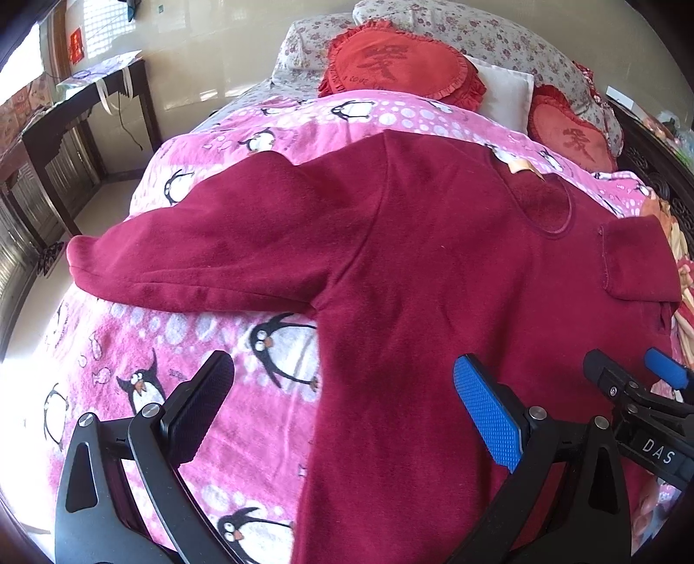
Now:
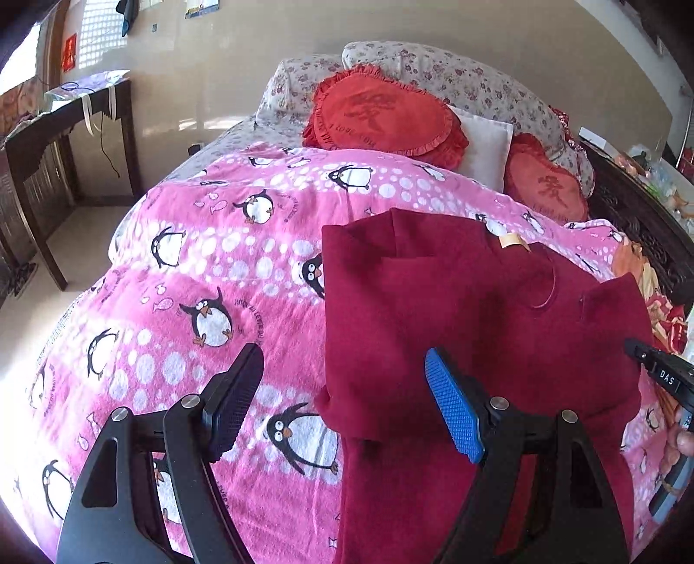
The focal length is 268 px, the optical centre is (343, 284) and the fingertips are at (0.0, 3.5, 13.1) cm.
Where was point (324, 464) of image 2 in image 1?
[303, 378]
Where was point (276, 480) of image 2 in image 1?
[252, 392]
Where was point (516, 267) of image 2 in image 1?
[527, 193]
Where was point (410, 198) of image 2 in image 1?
[412, 125]
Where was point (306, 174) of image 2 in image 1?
[310, 112]
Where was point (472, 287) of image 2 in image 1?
[477, 210]
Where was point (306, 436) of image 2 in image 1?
[288, 347]
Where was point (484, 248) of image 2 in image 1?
[490, 171]
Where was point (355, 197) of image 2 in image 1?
[355, 126]
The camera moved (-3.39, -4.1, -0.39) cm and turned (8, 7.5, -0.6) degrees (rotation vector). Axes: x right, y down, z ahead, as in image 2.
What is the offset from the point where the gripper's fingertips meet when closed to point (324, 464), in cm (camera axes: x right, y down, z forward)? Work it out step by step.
Match in image 1: (303, 378)
Lens distortion: noticeable, but triangulation still works here
Without the rotation = (303, 378) rotated by (-8, -7.5, 0.6) degrees = (261, 426)
Parallax in x = 261 - 324 = -63 px
Pixels from centre = 261 - 343 = -82 px
Depth = (focal length * move right - pixels from centre * move ahead) / parallax = (268 * (-3.39) - (-82) * (-0.39)) / (-63) = (-908.52 - 31.98) / (-63) = -940.5 / (-63) = 14.9 cm
Right of the camera: about -1.3 cm
Down from the camera: about 12.0 cm
From the fingertips = (right, down, depth) - fingertips = (-1.3, 12.0, 14.9) - (0.0, 3.5, 13.1) = (-1.3, 8.5, 1.8) cm
Between the fingers? no
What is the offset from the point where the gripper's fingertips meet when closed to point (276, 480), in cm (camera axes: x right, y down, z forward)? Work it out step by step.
Match in image 1: (252, 392)
Lens distortion: noticeable, but triangulation still works here
Without the rotation = (252, 392) rotated by (-8, -7.5, 0.6) degrees = (201, 445)
Parallax in x = 201 - 276 = -75 px
Pixels from centre = 201 - 343 = -142 px
Depth = (focal length * move right - pixels from centre * move ahead) / parallax = (268 * (-3.39) - (-142) * (-0.39)) / (-75) = (-908.52 - 55.38) / (-75) = -963.9 / (-75) = 12.9 cm
Right of the camera: about -4.1 cm
Down from the camera: about 12.1 cm
From the fingertips = (right, down, depth) - fingertips = (-4.1, 12.1, 12.9) - (0.0, 3.5, 13.1) = (-4.1, 8.6, -0.2) cm
Between the fingers? no
